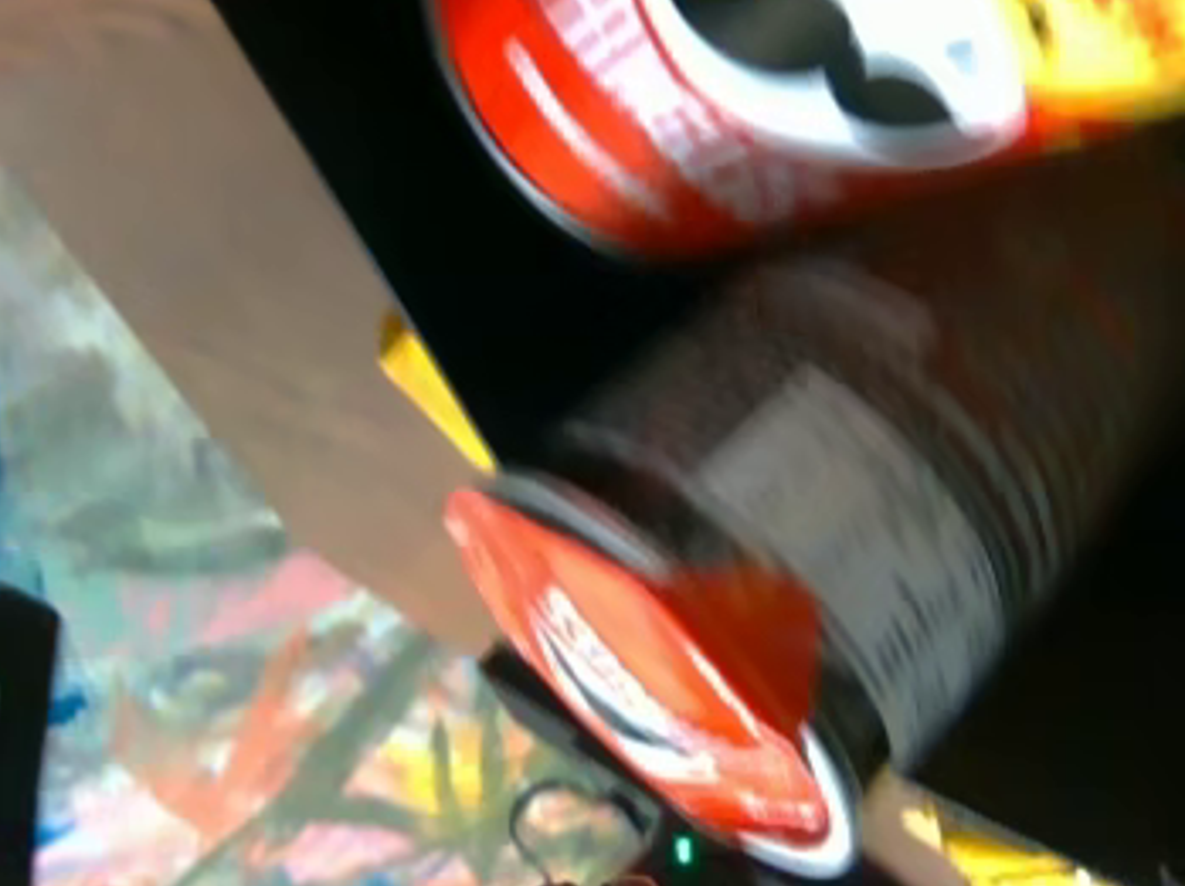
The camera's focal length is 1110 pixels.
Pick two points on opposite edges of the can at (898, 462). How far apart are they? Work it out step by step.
Real size ≈ 5.6 cm
Edges: (727, 290), (1036, 600)
Apparent size = √((1036 - 727)² + (600 - 290)²) = 438 px
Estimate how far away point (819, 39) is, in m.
0.099
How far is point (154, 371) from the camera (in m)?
1.122
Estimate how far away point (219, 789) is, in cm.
131.2
